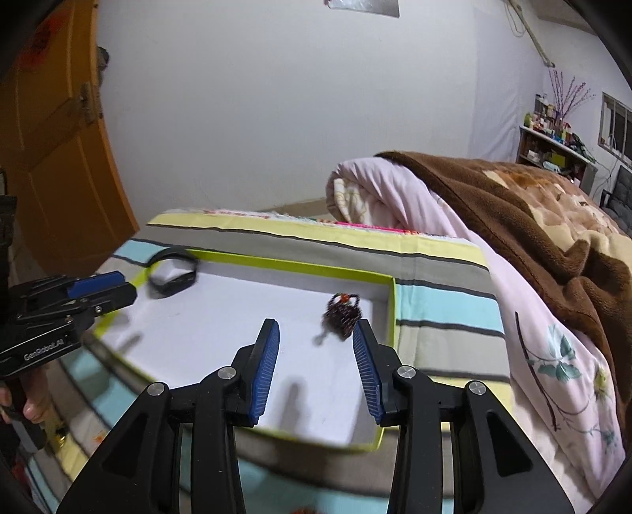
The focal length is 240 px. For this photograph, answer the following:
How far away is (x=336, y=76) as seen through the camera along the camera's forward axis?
923 millimetres

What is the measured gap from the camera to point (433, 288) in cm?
23.8

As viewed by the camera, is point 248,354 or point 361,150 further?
point 361,150

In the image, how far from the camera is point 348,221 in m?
0.56

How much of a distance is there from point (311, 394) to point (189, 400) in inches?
4.80

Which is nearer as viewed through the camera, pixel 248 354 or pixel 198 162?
pixel 248 354

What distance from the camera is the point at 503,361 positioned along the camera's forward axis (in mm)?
162

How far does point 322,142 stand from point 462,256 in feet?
3.55

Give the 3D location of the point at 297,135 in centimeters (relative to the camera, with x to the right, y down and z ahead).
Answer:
(-8.4, -64.8, 109.3)

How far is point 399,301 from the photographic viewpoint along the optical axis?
232 mm

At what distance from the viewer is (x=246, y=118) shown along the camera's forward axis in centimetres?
97.9

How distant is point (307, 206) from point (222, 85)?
0.81 metres

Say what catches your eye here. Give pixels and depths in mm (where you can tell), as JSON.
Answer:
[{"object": "orange bead", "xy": [344, 299], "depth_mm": 212}, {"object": "black wristband", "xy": [174, 273], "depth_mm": 285}, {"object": "orange door", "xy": [51, 158]}]

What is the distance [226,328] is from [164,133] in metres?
1.19

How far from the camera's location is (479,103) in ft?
3.57

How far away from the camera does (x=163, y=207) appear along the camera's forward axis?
1.15m

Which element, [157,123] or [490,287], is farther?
[157,123]

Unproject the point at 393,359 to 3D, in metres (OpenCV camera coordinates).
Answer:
(0.031, 0.037, 0.086)
